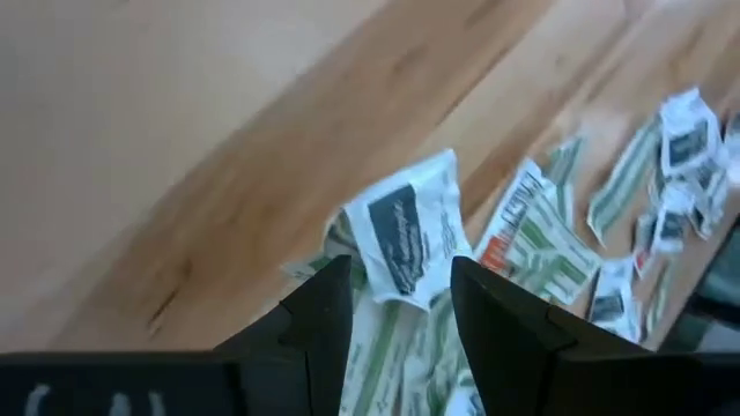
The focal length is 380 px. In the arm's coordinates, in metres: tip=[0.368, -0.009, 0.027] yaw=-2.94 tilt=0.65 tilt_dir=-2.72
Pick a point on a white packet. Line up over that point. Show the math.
White packet: pixel (405, 212)
Where the gripper would land: (375, 261)
Offset right in the image ≈ 0.011 m
Offset up in the image ≈ 0.015 m
Image right, in the arm's axes = (cos(yaw), sin(yaw)) = (cos(-2.94), sin(-2.94)) = (-0.980, -0.200)
Image up, in the arm's axes = (-sin(yaw), cos(yaw)) = (0.200, -0.980)
Move = offset right × image right + offset up × image up = 0.011 × (-0.980, -0.200) + 0.015 × (0.200, -0.980) = (-0.008, -0.017) m
Target = tip + move = (0.368, -0.009) + (-0.008, -0.017) = (0.360, -0.026) m
Distance to move = √((-0.008)² + (-0.017)²) = 0.019 m
Lined up before moving (within 0.02 m)? 0.019 < 0.02, so yes
